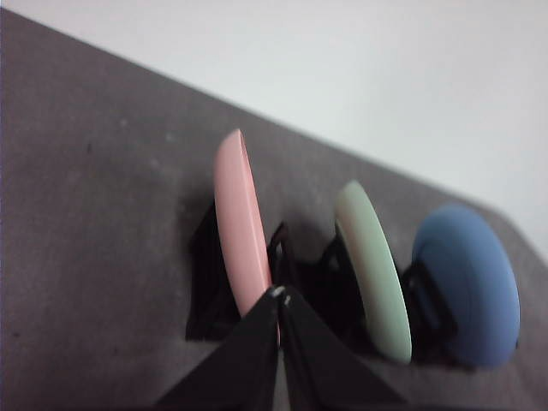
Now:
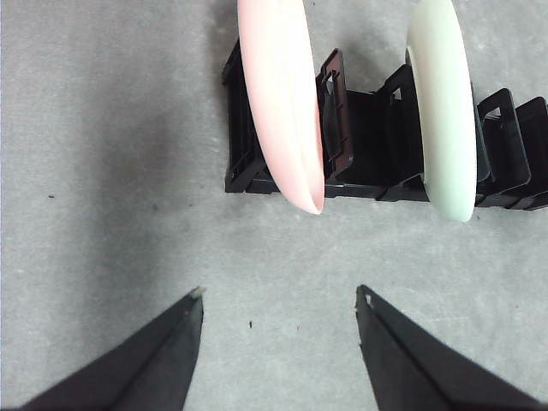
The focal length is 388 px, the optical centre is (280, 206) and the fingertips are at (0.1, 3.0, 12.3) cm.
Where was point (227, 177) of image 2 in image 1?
[188, 325]
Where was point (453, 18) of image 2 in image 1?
[365, 196]
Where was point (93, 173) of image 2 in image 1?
[61, 316]
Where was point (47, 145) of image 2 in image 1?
[23, 289]
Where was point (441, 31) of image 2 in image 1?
[358, 203]
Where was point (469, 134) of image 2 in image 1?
[395, 283]
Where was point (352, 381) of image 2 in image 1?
out of view
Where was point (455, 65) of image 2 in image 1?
[373, 229]
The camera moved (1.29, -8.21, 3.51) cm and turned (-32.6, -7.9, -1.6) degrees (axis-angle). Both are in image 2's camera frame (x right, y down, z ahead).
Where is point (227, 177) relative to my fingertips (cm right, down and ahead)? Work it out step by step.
Match in image 1: (188, 325)
Lens distortion: small
Without the rotation = (188, 325) rotated by (32.6, 7.9, 1.6) degrees = (245, 96)
Shift in y = 96 - 177 = -81 px
Pixels from centre = 96 - 206 = -110 px
Depth = (focal length · move down - pixels from centre · move ahead) / shift = (388 · (-8.21) - (-110) · 3.51) / (-81) = (-3185.48 - (-386.1)) / (-81) = -2799.38 / (-81) = 34.6 cm
Right of the camera = (x - centre x) · depth / focal length = (227 - 280) · 34.6 / 388 = -4.7 cm
Down from the camera = (y - centre y) · depth / focal length = (177 - 206) · 34.6 / 388 = -2.6 cm
From the fingertips = (right, down, depth) - fingertips = (-4.7, -2.6, 34.6) - (0.1, 3.0, 12.3) = (-4.8, -5.6, 22.3) cm
Between the fingers? no
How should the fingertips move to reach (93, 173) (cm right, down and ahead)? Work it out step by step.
Match in image 1: (61, 316)
Lens distortion: small
Without the rotation = (61, 316) rotated by (32.6, 7.9, 1.6) degrees = (126, 84)
Shift in y = 84 - 173 = -89 px
Pixels from centre = 84 - 206 = -122 px
Depth = (focal length · move down - pixels from centre · move ahead) / shift = (388 · (-8.21) - (-122) · 3.51) / (-89) = (-3185.48 - (-428.22)) / (-89) = -2757.26 / (-89) = 31.0 cm
Right of the camera = (x - centre x) · depth / focal length = (93 - 280) · 31.0 / 388 = -14.9 cm
Down from the camera = (y - centre y) · depth / focal length = (173 - 206) · 31.0 / 388 = -2.6 cm
From the fingertips = (right, down, depth) - fingertips = (-14.9, -2.6, 31.0) - (0.1, 3.0, 12.3) = (-15.0, -5.6, 18.7) cm
Between the fingers? no
